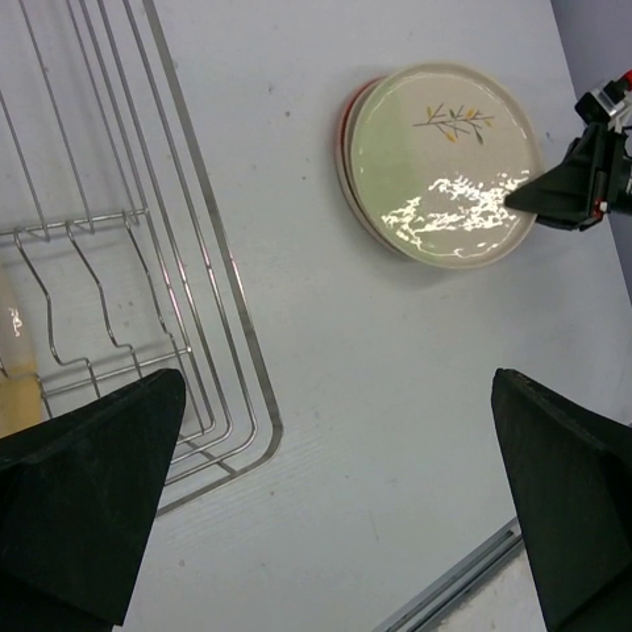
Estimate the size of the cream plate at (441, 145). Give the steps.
Actual span ≈ 20.9 cm
Edge pixels: (429, 263), (460, 66)
Span in the image = √((460 − 429)² + (263 − 66)²) = 199 px
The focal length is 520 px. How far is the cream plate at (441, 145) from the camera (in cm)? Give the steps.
Distance from the camera = focal length × actual span / span in the image = 520 × 20.9 / 199 = 54.6 cm
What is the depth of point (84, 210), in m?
0.375
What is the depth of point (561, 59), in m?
0.770
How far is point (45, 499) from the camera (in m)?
0.085
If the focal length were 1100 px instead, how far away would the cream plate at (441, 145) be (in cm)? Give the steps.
Distance from the camera = focal length × actual span / span in the image = 1100 × 20.9 / 199 = 115.5 cm
